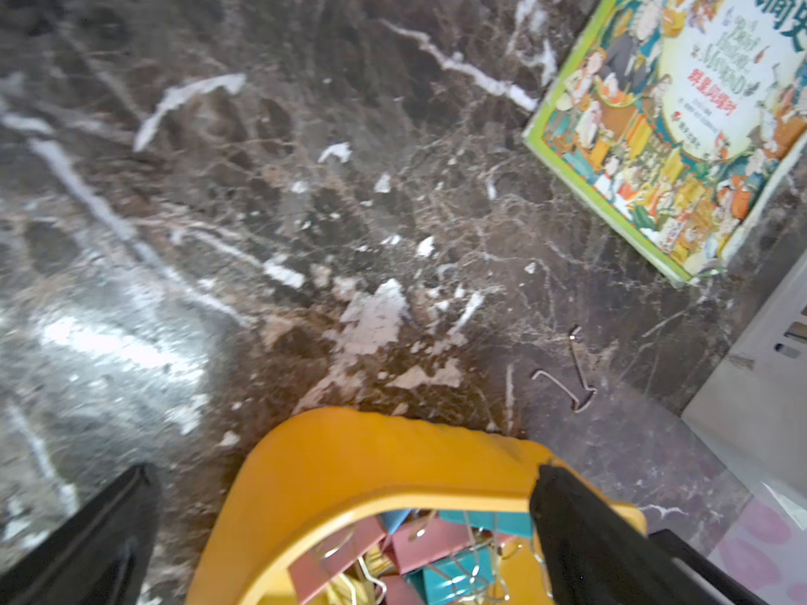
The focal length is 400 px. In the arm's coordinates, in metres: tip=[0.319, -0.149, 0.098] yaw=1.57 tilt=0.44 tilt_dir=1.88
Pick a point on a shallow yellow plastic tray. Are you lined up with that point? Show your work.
Shallow yellow plastic tray: at (341, 465)
Spot straight below the gripper: (264, 326)
Offset right in the picture ≈ 0.015 m
Offset up in the picture ≈ -0.035 m
Picture right, in the arm's axes = (cos(yaw), sin(yaw)) = (cos(1.57), sin(1.57)) = (0.001, 1.000)
Picture up, in the arm's axes = (-sin(yaw), cos(yaw)) = (-1.000, 0.001)
Move = offset right × picture right + offset up × picture up = 0.015 × (0.001, 1.000) + (-0.035) × (-1.000, 0.001) = (0.035, 0.015) m
Target = tip + move = (0.319, -0.149) + (0.035, 0.015) = (0.354, -0.134) m
Distance to move = √(0.035² + 0.015²) = 0.038 m
Lined up (within 0.02 m)? 0.038 ≥ 0.02, so no
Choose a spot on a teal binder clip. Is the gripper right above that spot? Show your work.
Teal binder clip: at (447, 581)
Spot straight below the gripper: (264, 326)
Offset right in the picture ≈ 0.086 m
Offset up in the picture ≈ -0.156 m
Picture right, in the arm's axes = (cos(yaw), sin(yaw)) = (cos(1.57), sin(1.57)) = (0.001, 1.000)
Picture up, in the arm's axes = (-sin(yaw), cos(yaw)) = (-1.000, 0.001)
Move = offset right × picture right + offset up × picture up = 0.086 × (0.001, 1.000) + (-0.156) × (-1.000, 0.001) = (0.156, 0.086) m
Target = tip + move = (0.319, -0.149) + (0.156, 0.086) = (0.475, -0.063) m
Distance to move = √(0.156² + 0.086²) = 0.178 m
Lined up (within 0.02 m)? 0.178 ≥ 0.02, so no
